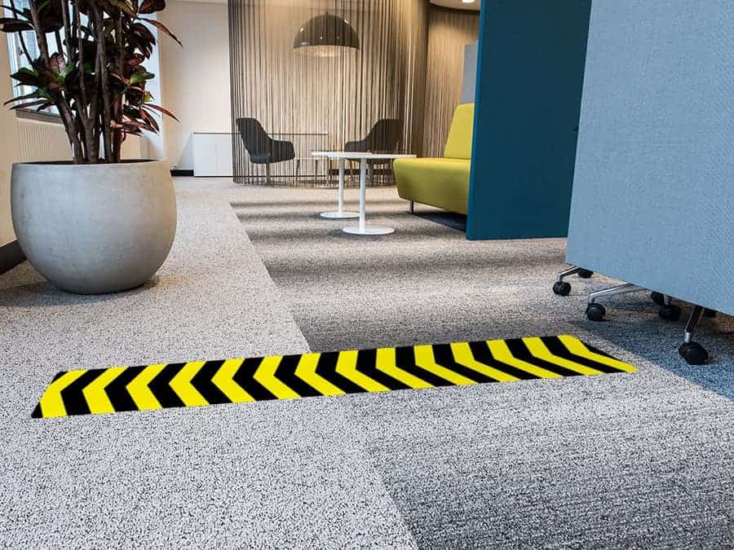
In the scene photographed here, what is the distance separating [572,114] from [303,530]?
3407 millimetres

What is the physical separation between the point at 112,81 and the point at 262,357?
4.42ft

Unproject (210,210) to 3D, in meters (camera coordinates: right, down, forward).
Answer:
(-1.35, -0.56, 5.15)

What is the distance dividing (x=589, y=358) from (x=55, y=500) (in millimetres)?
1445

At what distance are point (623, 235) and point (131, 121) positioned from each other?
1899 mm

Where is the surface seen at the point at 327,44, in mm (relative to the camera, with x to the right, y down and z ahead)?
(-465, -2714, 7027)

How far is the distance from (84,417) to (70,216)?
102 centimetres

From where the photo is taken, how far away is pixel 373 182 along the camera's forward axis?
318 inches

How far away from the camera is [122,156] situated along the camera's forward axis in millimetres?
6633

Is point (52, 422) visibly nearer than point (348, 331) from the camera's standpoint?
Yes

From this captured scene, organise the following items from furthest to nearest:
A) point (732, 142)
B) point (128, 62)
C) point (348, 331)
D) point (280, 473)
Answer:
point (128, 62) > point (348, 331) > point (732, 142) > point (280, 473)

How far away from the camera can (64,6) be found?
2.25 meters

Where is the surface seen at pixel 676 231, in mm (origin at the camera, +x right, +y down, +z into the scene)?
(910, -127, 1757)

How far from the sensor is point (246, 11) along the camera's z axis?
24.1 feet

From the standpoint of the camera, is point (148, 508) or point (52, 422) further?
point (52, 422)

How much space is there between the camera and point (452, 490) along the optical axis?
113cm

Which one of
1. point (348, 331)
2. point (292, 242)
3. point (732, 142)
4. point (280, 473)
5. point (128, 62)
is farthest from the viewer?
point (292, 242)

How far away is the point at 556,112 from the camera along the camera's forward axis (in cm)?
371

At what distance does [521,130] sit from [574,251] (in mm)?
1636

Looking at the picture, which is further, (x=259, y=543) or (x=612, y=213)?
(x=612, y=213)

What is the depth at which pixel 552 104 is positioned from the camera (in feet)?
12.1

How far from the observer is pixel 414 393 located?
1.55 metres

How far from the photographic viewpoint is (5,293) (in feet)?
7.82
